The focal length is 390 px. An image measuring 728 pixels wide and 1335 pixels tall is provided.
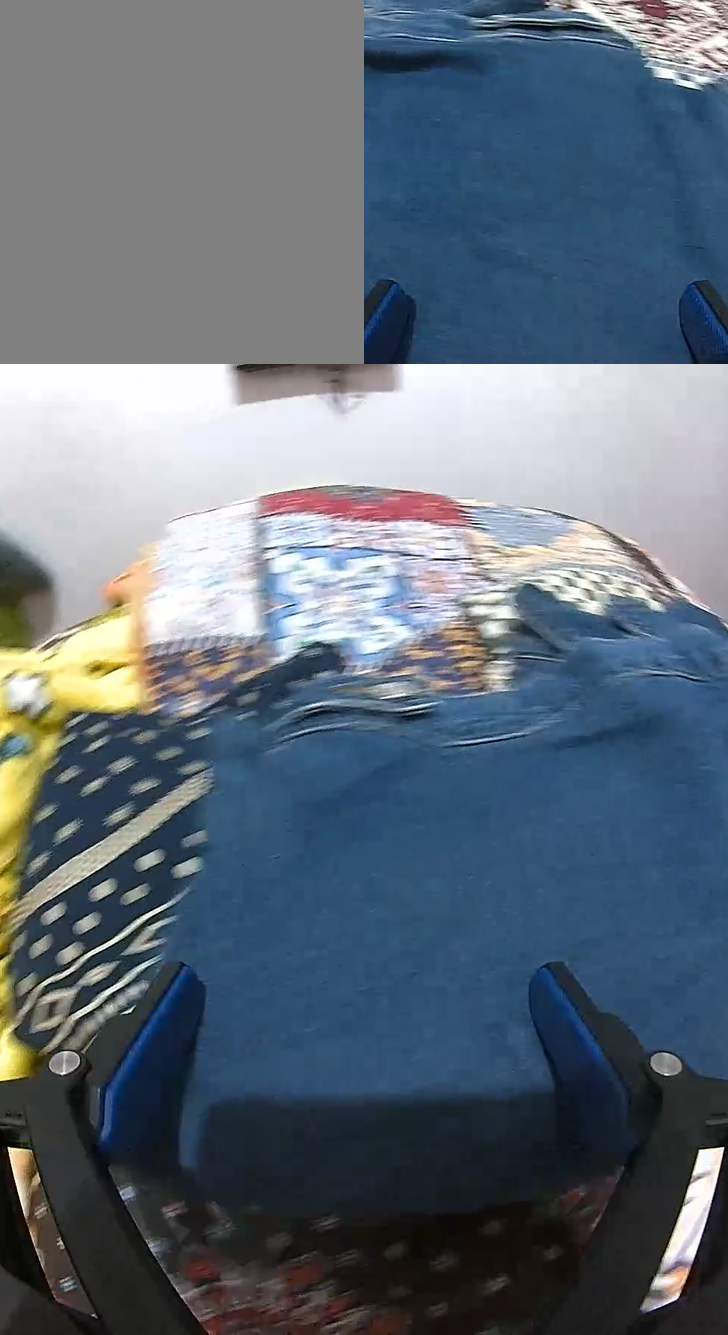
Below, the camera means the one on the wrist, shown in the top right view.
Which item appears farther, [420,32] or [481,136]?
[420,32]

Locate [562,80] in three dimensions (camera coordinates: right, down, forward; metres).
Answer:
(0.008, -0.046, 0.175)

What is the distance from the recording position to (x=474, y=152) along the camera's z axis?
15.0 cm

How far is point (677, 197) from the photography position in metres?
0.149

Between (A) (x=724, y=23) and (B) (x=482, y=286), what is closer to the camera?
(B) (x=482, y=286)

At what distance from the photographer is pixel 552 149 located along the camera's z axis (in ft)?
0.506

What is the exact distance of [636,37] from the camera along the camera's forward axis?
30.3 cm

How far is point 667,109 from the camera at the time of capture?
0.575 feet

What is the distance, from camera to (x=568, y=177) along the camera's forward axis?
148 mm

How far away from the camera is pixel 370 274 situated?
11.8 cm

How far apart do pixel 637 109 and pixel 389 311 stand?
5.20 inches

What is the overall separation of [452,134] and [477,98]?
0.070 feet

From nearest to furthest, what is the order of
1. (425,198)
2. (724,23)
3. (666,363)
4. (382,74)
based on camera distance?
(666,363)
(425,198)
(382,74)
(724,23)

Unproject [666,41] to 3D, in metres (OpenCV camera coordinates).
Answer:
(0.103, -0.121, 0.310)

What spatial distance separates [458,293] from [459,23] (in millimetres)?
142

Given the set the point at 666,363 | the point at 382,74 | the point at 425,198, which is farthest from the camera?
the point at 382,74

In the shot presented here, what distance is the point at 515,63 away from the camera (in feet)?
0.576

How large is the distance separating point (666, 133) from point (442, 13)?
0.136 meters

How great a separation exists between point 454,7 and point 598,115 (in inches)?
4.80

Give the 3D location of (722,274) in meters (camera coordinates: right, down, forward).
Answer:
(0.065, 0.034, 0.132)

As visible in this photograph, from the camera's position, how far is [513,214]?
13.7cm

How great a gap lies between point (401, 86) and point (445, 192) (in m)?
0.059

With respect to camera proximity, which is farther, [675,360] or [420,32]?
[420,32]
